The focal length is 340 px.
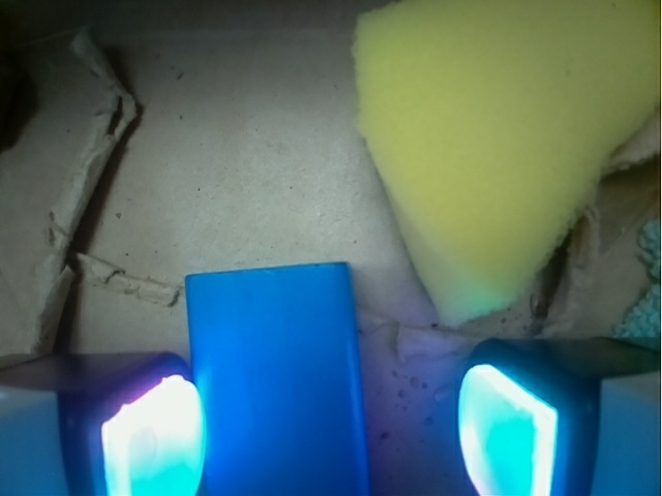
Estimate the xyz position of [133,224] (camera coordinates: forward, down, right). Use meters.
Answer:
(0.067, -0.006, -0.036)

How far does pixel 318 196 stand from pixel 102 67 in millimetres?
56

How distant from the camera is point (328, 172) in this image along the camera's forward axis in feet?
0.205

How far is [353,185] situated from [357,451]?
0.143ft

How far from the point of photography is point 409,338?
59 millimetres

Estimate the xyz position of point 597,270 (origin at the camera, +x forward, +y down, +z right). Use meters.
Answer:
(0.057, 0.003, 0.050)

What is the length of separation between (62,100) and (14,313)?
0.161 ft

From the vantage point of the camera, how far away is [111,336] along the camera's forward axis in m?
0.065

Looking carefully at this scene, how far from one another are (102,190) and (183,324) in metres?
0.033

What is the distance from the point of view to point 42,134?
7.3 cm

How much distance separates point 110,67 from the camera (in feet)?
0.234

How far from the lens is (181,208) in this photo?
0.066m

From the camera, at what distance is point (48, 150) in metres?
0.072

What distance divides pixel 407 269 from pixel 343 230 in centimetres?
1.3

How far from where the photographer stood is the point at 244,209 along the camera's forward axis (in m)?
0.064

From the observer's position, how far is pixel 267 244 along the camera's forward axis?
0.063 m

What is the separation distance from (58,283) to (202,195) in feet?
0.110

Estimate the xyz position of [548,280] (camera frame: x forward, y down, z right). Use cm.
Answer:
(6.0, 0.5, 4.2)
